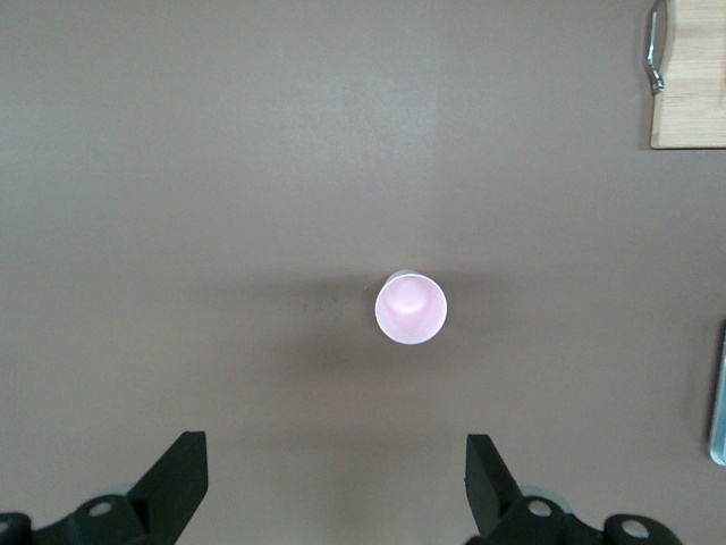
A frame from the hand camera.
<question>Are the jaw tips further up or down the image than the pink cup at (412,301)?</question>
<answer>In the image, the jaw tips appear further down.</answer>
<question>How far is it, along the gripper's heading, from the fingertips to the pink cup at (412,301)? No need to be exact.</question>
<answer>Around 37 centimetres forward.</answer>
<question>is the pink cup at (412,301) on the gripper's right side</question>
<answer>yes</answer>
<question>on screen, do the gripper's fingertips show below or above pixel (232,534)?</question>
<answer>In the photo, the gripper's fingertips are above pixel (232,534).</answer>
